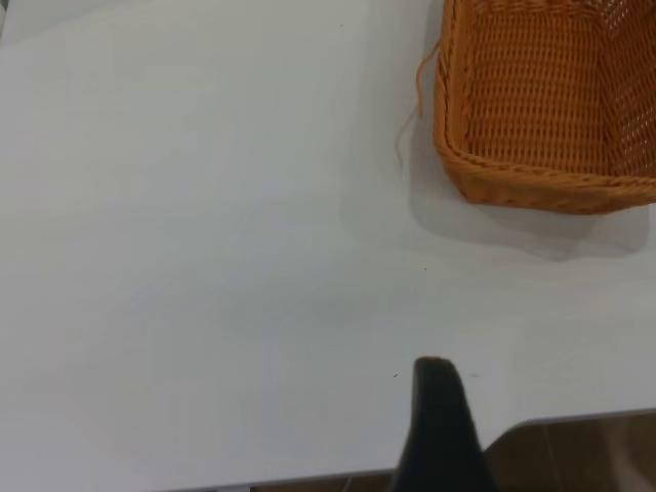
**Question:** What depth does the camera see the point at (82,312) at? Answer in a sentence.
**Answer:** The distance between the lens and the point at (82,312) is 51.0 cm.

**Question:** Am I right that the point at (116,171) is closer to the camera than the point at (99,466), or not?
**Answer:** nope

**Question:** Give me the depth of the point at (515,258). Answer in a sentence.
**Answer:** The camera sees the point at (515,258) at a depth of 53.2 cm.

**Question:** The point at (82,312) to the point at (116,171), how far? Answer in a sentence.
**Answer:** As the crow flies, the point at (82,312) to the point at (116,171) is 13.7 cm.

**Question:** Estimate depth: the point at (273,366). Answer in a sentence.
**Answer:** As far as I can tell, the point at (273,366) is 48.9 cm from the camera.

